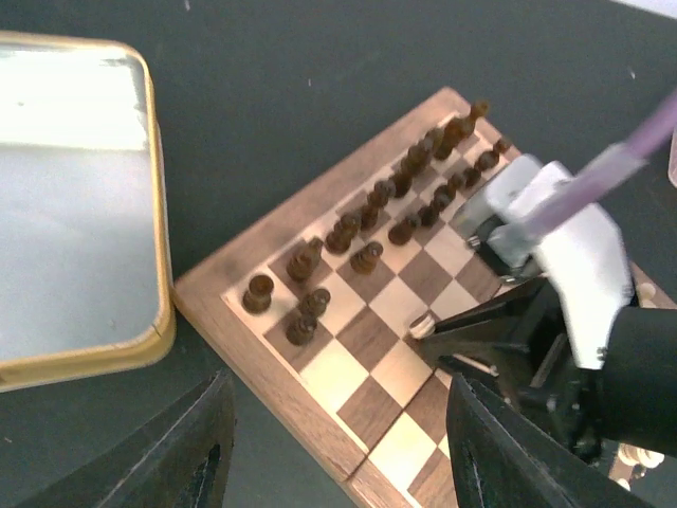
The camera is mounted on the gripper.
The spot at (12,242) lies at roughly 24 cm from the camera.
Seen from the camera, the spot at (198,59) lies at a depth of 33 cm.
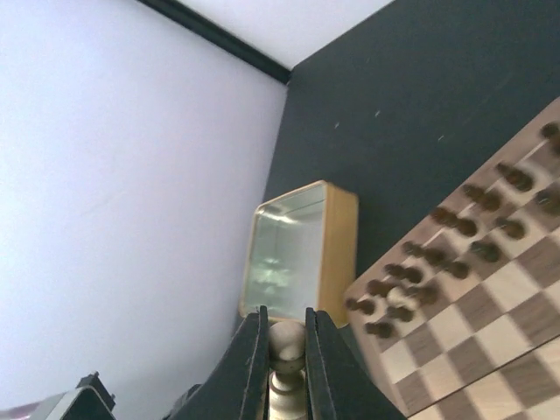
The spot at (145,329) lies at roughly 63 cm from the camera.
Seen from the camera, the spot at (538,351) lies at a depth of 24 cm.
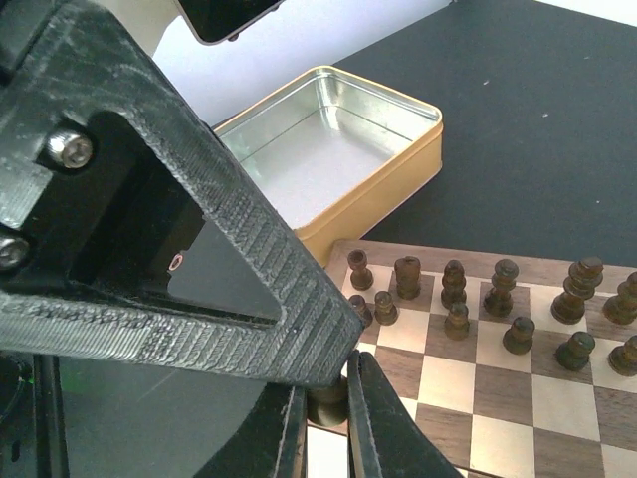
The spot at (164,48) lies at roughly 51 cm from the camera.
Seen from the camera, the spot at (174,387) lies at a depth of 30 cm.
